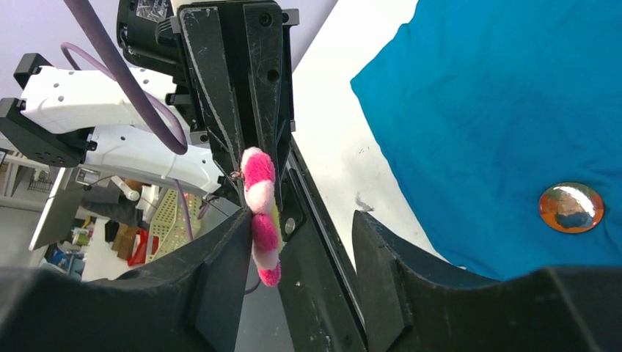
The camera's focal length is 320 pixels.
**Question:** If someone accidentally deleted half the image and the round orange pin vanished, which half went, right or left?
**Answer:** right

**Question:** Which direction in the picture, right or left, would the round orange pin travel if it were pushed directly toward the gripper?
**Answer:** left

